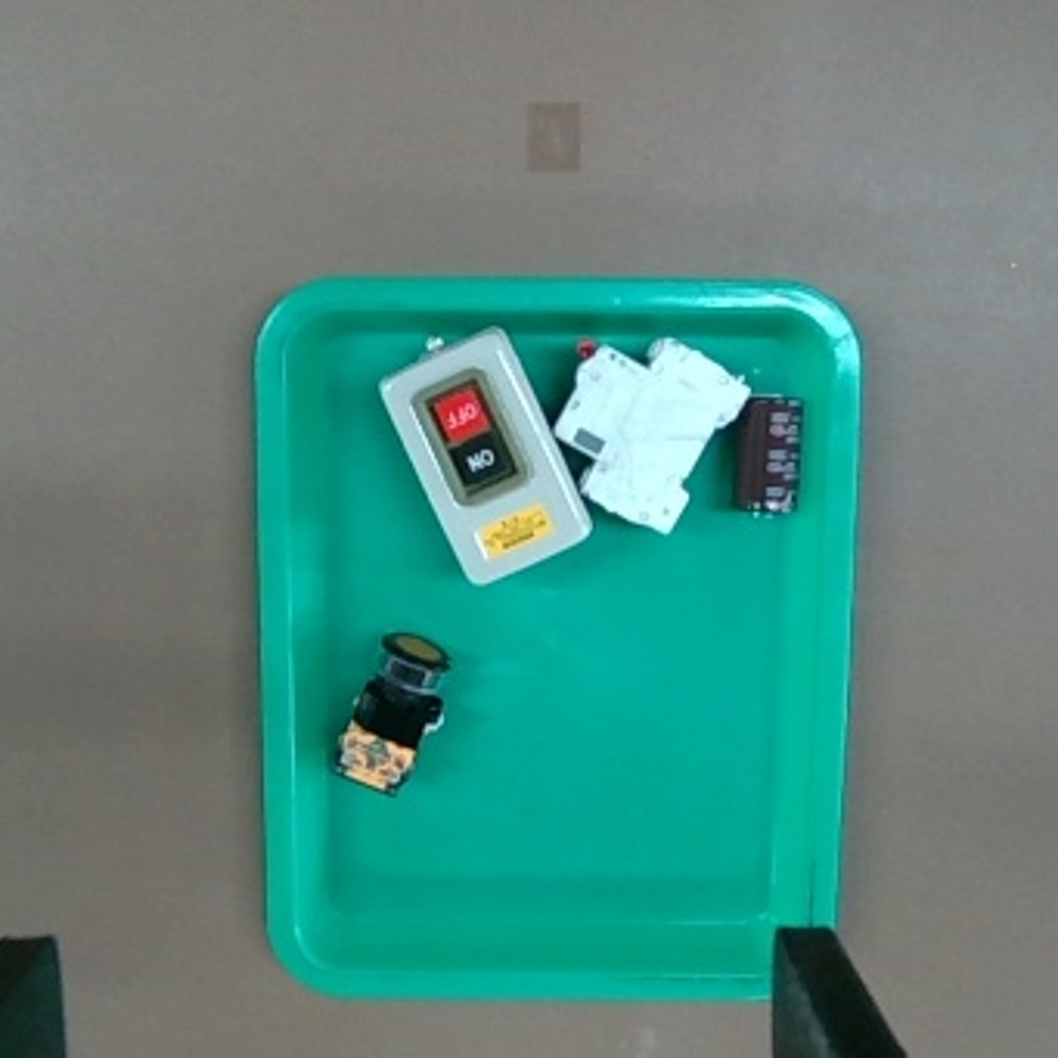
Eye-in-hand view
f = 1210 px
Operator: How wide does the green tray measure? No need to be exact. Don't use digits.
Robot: ten inches
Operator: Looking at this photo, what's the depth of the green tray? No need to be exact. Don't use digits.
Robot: twenty-three inches
